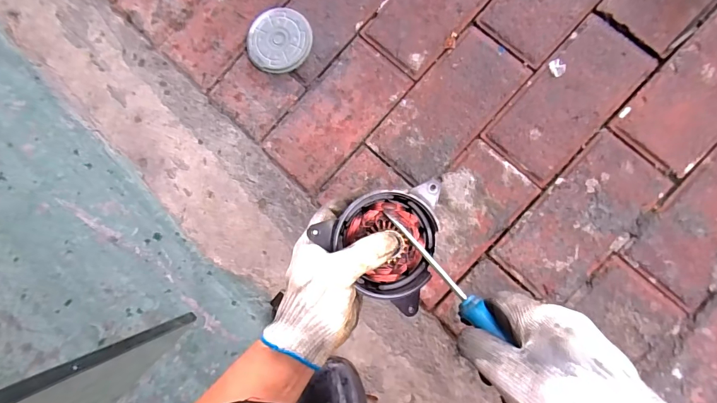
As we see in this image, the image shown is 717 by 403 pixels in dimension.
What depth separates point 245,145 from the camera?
580mm

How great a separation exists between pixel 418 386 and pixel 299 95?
45.0cm

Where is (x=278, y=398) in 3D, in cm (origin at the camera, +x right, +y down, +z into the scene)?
(-6.7, 16.4, 31.9)

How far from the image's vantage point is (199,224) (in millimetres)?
572

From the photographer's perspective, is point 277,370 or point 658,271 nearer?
point 277,370

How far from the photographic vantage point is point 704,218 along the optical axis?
50.2 centimetres

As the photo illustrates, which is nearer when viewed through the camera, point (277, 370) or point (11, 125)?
point (277, 370)

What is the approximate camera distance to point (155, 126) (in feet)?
1.971

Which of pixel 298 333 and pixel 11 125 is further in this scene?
pixel 11 125

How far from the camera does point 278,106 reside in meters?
0.580

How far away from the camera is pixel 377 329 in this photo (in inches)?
20.95

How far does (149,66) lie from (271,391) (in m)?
0.553

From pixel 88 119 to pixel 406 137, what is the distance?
51.3 centimetres

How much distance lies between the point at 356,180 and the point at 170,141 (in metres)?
0.303

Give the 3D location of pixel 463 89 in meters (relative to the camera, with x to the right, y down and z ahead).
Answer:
(0.150, -0.160, 0.549)

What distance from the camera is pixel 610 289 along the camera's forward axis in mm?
512

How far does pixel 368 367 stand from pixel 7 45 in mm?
809

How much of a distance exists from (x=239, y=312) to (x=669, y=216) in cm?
59.3

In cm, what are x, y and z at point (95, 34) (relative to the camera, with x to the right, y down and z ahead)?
(-44.4, -28.2, 63.3)

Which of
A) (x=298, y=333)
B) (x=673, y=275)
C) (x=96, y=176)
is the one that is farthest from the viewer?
(x=96, y=176)

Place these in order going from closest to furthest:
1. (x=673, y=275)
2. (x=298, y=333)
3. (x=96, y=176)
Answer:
(x=298, y=333), (x=673, y=275), (x=96, y=176)

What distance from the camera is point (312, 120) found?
0.572 m

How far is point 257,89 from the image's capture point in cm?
58.3
